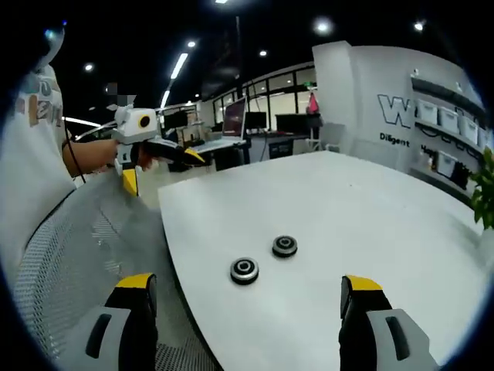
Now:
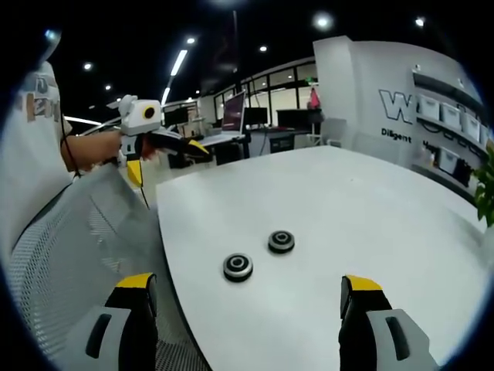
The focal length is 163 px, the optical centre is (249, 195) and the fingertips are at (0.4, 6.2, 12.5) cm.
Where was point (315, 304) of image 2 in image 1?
[318, 305]
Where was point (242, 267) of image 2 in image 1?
[249, 271]
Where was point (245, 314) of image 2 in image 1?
[253, 316]
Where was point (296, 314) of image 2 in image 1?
[300, 316]
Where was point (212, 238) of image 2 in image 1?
[217, 243]
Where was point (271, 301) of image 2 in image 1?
[277, 303]
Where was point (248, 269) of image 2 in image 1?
[254, 273]
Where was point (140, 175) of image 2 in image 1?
[135, 184]
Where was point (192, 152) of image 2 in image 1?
[188, 161]
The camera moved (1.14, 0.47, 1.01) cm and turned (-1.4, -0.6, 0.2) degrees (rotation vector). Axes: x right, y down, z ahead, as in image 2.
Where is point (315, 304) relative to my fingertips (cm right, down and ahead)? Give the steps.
Same point in image 1: (318, 305)
Lens distortion: too large to triangulate
Estimated depth ≈ 15.9 cm
Right of the camera ≈ 8.3 cm
Down from the camera ≈ 13.6 cm
From the fingertips = (right, down, depth) − fingertips = (8.3, 13.6, 15.9) − (0.4, 6.2, 12.5) = (7.9, 7.4, 3.4) cm
Would the fingertips close on that exact spot? no
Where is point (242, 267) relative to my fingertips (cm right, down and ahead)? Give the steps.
Same point in image 1: (249, 271)
Lens distortion: small
Corrected for the turn = (249, 271) rotated by (1.4, 0.6, -0.2) degrees = (251, 266)
Parallax in x = 251 − 242 = 9 px, too small to triangulate
Estimated depth ≈ 20.5 cm
Right of the camera ≈ -0.9 cm
Down from the camera ≈ 9.8 cm
From the fingertips = (right, down, depth) − fingertips = (-0.9, 9.8, 20.5) − (0.4, 6.2, 12.5) = (-1.3, 3.6, 8.0) cm
Would the fingertips close on that exact spot? no
